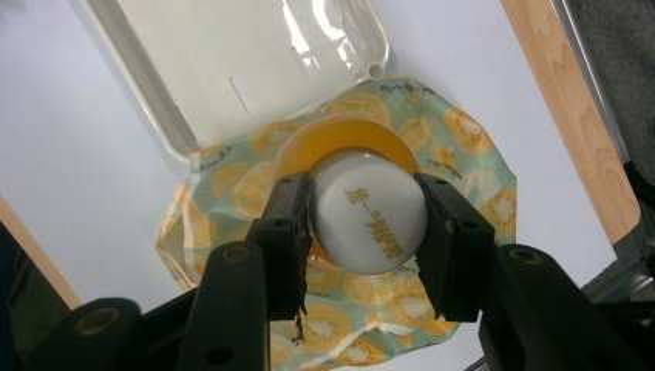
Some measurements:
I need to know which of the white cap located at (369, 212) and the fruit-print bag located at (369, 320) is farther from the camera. The fruit-print bag
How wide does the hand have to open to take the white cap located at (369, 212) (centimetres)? 3.1 cm
